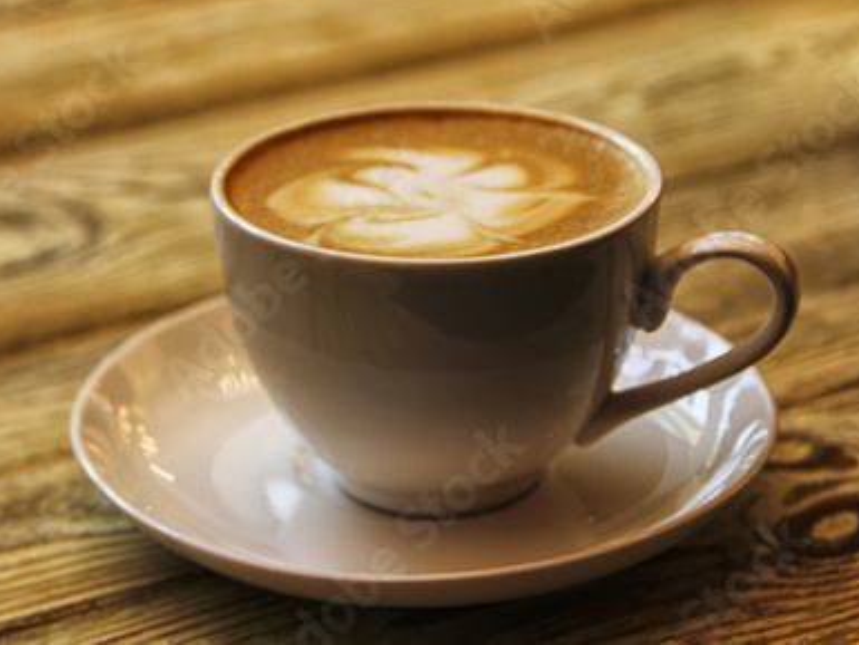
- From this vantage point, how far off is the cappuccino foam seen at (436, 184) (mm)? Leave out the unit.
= 477
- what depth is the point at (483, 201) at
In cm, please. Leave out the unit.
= 46.8
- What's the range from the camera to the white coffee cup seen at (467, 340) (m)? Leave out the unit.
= 0.436
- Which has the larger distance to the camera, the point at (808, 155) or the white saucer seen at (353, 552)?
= point at (808, 155)
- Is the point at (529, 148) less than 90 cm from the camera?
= Yes
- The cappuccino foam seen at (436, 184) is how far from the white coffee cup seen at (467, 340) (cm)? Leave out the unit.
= 5.2
